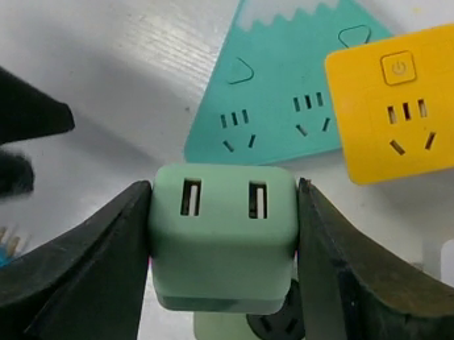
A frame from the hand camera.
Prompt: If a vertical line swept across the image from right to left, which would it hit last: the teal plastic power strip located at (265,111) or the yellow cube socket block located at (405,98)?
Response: The teal plastic power strip

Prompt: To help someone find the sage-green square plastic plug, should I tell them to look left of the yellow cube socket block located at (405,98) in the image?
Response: Yes

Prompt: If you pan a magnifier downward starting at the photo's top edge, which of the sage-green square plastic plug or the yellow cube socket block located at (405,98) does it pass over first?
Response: The yellow cube socket block

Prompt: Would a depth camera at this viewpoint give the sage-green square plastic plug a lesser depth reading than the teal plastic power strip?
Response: Yes

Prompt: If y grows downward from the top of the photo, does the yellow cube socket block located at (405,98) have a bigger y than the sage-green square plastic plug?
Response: No

